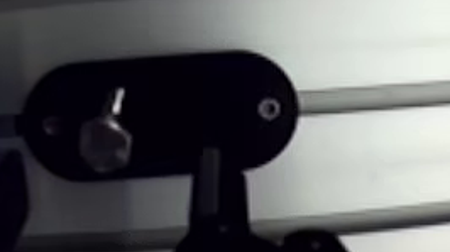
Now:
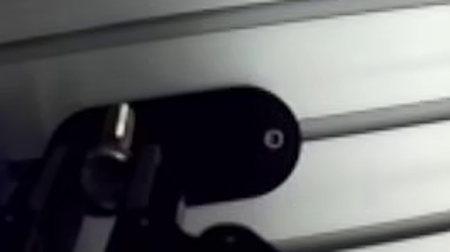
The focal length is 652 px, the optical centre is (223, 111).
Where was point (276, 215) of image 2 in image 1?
[267, 191]
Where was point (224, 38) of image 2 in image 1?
out of view
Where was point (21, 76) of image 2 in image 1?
[8, 27]
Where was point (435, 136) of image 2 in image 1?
[443, 119]
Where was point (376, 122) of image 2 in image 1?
[381, 100]
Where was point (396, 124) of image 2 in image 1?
[403, 104]
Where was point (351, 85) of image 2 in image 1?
[357, 58]
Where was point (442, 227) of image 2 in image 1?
[444, 218]
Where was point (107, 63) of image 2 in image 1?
[100, 17]
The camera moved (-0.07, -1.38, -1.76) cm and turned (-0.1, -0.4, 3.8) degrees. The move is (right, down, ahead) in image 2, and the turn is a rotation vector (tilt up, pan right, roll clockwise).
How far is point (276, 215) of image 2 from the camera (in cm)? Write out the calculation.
Match in image 1: (267, 191)
Lens distortion: small
Without the rotation = (267, 191) rotated by (0.1, 0.4, -3.8) degrees = (277, 187)
Disparity in y = 187 - 215 = -28 px
Pixels from centre = 187 - 111 = 76 px
Depth = (focal length · move down - pixels from centre · move ahead) / disparity = (652 · (-1.38) - 76 · (-1.76)) / (-28) = (-899.76 - (-133.76)) / (-28) = -766 / (-28) = 27.4 cm
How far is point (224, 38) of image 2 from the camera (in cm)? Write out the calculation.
Match in image 1: out of view, so can't triangulate
Depth by eye ≈ 26.6 cm
